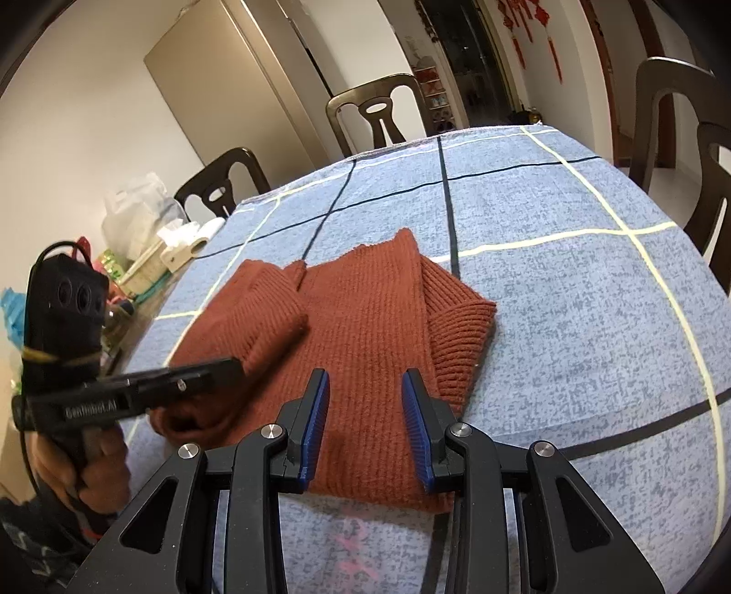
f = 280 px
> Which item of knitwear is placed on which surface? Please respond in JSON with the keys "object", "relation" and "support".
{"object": "reddish-brown ribbed garment", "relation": "on", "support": "table covered with a blue cloth"}
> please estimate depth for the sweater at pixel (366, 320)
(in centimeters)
17.6 centimeters.
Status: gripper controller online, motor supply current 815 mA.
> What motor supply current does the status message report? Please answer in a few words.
815 mA.
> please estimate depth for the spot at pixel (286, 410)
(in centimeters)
9.0 centimeters.
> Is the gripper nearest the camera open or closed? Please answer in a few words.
It is open.
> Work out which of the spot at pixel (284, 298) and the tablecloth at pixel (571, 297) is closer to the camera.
The tablecloth at pixel (571, 297).
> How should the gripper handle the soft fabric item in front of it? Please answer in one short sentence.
Pinch a raised fold or edge gently and lift it slowly so that the knit does not snag or stretch.
